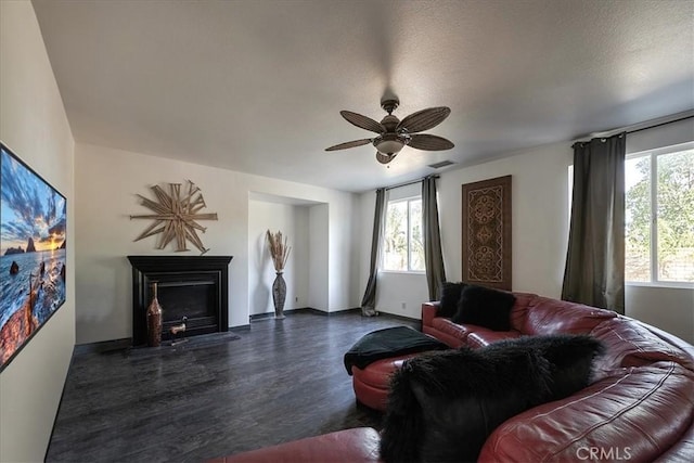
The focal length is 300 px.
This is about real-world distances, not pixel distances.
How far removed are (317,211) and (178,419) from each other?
4876mm

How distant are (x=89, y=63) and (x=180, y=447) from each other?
9.24ft

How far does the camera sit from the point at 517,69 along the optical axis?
2.28 metres

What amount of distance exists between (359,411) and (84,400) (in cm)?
243

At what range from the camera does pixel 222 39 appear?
1964 millimetres

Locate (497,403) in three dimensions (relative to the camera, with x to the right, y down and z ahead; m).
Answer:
(0.48, 0.55, 0.96)

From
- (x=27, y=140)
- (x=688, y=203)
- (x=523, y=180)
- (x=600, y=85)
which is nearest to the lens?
(x=27, y=140)

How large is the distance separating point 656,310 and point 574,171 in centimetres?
170

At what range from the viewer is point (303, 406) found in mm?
2584

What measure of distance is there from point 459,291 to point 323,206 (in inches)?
138

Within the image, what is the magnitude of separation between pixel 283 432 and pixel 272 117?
2798mm

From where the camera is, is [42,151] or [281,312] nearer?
[42,151]

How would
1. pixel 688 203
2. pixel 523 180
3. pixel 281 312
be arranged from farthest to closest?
pixel 281 312
pixel 523 180
pixel 688 203

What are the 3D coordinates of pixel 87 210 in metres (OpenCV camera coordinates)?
(-3.41, -0.27, 3.95)

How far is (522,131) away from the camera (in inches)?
138

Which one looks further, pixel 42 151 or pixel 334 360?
pixel 334 360

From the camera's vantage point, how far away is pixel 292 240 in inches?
266

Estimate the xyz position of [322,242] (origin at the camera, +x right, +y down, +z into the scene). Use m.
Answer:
(-0.54, 0.24, 6.60)

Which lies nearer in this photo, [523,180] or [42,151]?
[42,151]

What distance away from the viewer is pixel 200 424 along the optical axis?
7.54 ft

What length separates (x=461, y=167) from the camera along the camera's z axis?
16.3 ft

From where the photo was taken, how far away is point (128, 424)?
2289 mm

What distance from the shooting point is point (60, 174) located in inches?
106
